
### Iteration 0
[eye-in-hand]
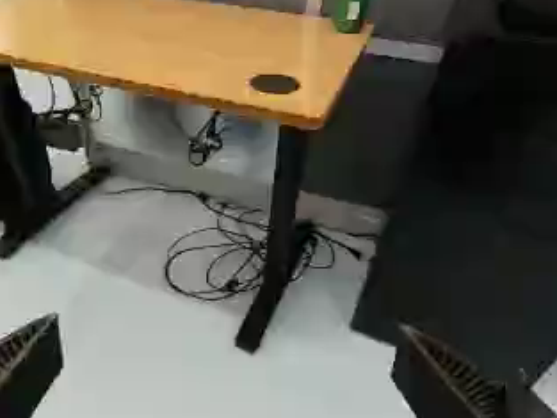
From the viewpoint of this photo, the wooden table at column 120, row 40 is 95.5 cm away.
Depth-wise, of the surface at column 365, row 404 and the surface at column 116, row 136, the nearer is the surface at column 365, row 404.

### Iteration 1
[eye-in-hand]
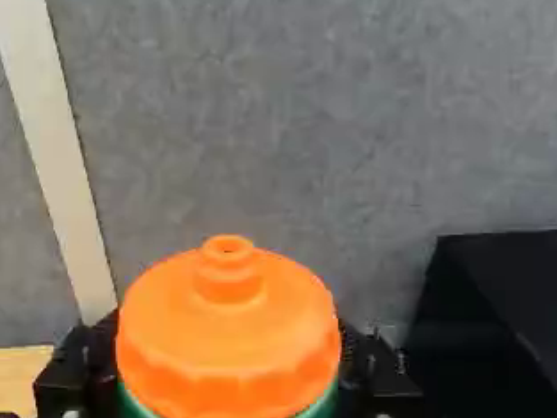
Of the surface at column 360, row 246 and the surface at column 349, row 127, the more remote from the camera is the surface at column 360, row 246.
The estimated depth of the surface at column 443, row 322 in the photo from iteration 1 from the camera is 41.9 cm.
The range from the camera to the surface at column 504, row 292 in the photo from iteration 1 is 36.1 cm.
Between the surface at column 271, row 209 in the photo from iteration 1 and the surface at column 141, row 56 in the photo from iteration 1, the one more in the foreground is the surface at column 141, row 56 in the photo from iteration 1.
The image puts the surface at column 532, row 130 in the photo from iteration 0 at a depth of 79.2 cm.
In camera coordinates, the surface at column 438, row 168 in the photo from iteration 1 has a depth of 41.2 cm.
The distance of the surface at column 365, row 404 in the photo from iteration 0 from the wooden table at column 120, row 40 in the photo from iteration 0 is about 102.2 cm.
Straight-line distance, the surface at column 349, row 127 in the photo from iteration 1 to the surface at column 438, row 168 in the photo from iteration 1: 9.8 cm.
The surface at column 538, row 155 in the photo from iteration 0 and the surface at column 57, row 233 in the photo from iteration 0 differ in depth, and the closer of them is the surface at column 538, row 155 in the photo from iteration 0.
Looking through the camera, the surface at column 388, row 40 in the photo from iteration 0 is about 120.3 cm away.
